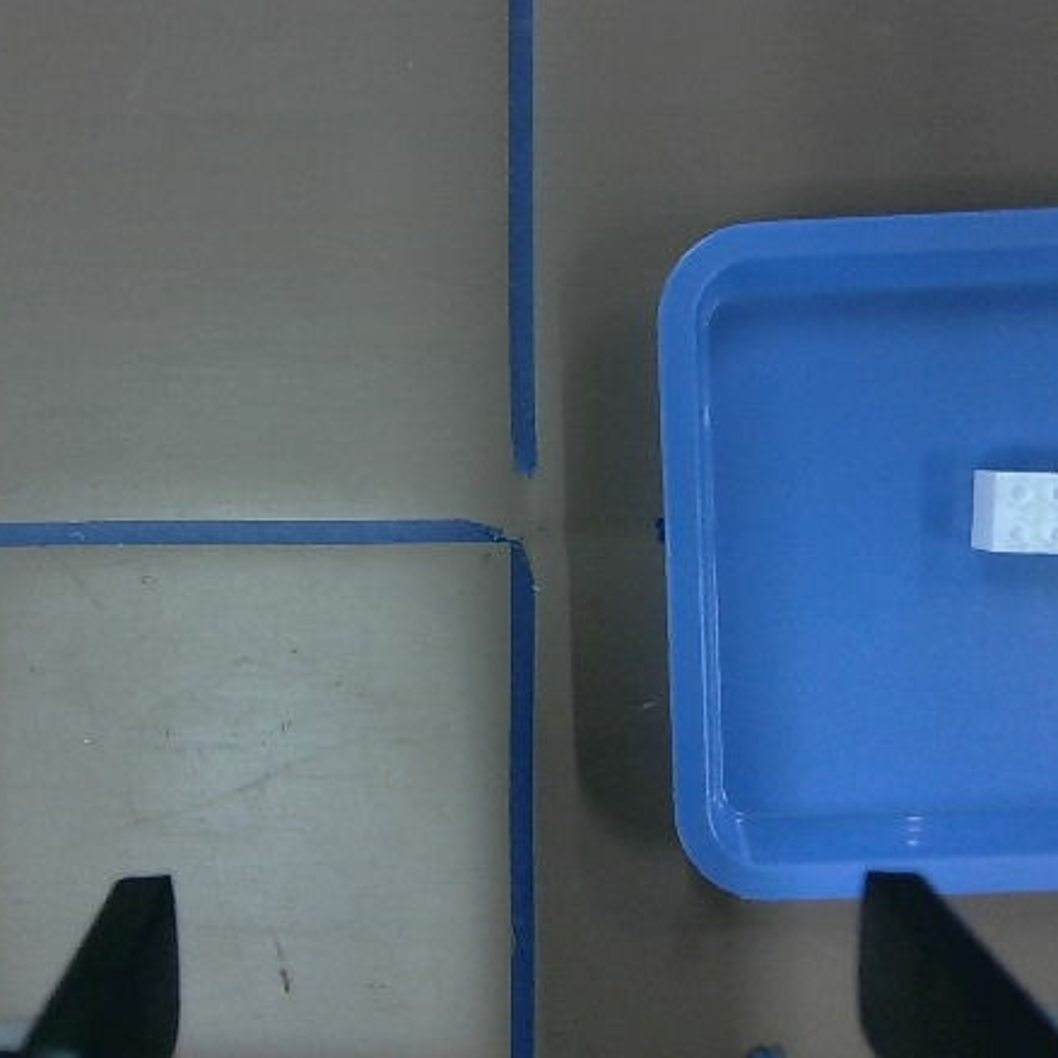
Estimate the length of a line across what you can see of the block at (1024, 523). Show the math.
Real size ≈ 3.1 cm
Edge pixels: (1023, 553), (1026, 473)
Size in the image = sqrt((1026 - 1023)^2 + (553 - 473)^2) = 80 px
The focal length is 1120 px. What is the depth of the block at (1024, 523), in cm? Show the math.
Depth = focal length * real size / size in the image = 1120 * 3.1 / 80 = 43.4 cm
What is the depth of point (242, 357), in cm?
46.9
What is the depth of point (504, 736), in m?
0.475
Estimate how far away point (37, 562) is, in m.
0.477
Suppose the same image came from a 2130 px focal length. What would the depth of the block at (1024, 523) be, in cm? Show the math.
Depth = focal length * real size / size in the image = 2130 * 3.1 / 80 = 82.5 cm
